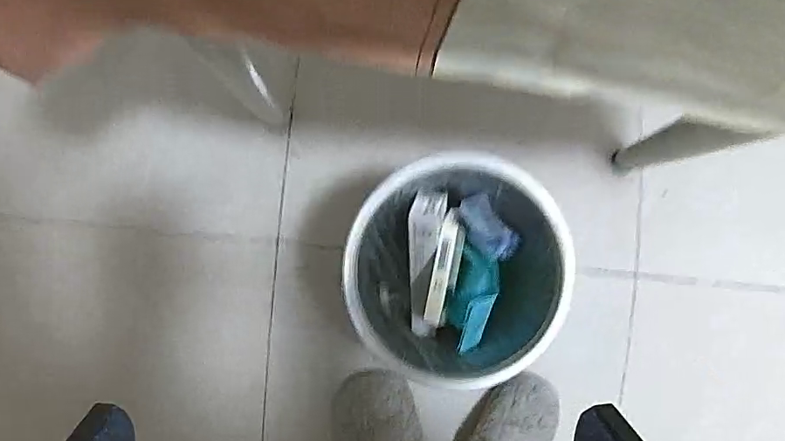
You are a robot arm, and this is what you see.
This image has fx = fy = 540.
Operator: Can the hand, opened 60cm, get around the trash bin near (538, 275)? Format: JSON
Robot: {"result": true}
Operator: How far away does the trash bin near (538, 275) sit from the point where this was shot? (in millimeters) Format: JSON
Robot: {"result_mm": 585}
